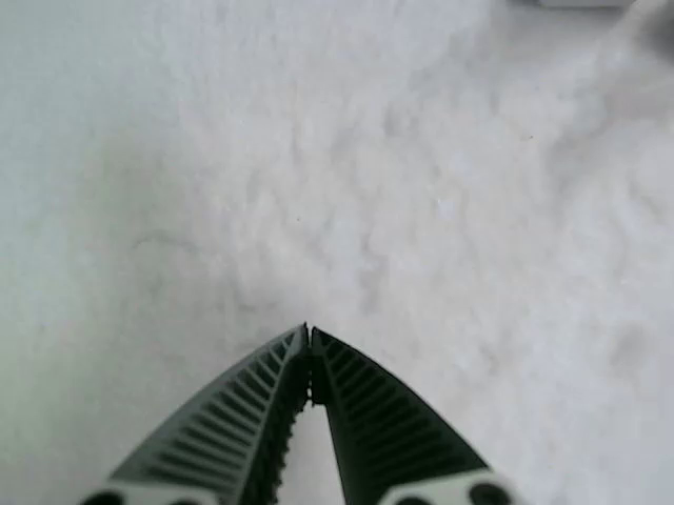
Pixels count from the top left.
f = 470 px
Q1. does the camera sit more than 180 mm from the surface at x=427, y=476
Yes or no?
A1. No.

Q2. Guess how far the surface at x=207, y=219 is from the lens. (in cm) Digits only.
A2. 17

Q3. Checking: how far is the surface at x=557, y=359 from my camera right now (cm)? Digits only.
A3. 14

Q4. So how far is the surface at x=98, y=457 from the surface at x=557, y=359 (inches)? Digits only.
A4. 6

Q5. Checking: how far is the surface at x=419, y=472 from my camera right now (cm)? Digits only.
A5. 8

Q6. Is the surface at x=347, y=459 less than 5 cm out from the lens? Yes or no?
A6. No.

